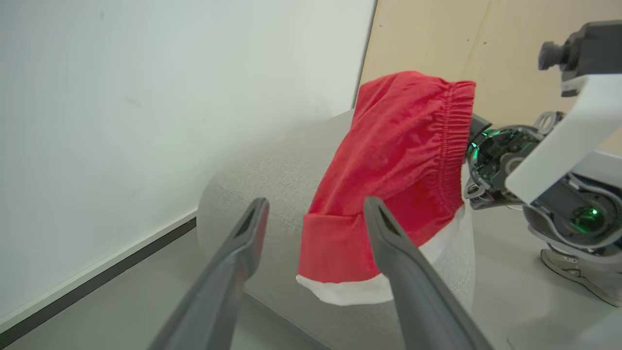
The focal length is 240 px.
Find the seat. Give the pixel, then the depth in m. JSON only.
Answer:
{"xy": [271, 175], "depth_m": 0.499}

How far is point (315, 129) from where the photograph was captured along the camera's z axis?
0.73 meters

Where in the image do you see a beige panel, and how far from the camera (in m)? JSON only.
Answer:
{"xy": [437, 39], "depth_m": 1.233}

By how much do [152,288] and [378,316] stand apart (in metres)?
0.58

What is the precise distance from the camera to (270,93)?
35.47 inches

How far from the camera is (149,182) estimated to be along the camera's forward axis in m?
0.62

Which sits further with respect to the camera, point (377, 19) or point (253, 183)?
point (377, 19)

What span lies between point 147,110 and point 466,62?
1469 mm

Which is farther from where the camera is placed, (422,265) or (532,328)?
(532,328)

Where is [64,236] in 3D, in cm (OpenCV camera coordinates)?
(-53.7, 11.3, 48.7)

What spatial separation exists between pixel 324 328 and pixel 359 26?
1.50m

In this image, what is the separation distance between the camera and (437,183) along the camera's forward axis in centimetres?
17.8

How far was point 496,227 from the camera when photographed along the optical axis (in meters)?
1.11

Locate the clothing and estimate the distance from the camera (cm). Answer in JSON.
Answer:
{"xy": [399, 160], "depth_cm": 18.6}

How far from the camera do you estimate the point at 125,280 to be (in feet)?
2.02

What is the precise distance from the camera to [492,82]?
3.940ft

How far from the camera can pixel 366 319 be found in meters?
0.37

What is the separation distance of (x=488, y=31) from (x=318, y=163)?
125.8 cm

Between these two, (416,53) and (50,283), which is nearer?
(50,283)

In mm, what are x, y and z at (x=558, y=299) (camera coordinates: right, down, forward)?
(864, 401, 776)
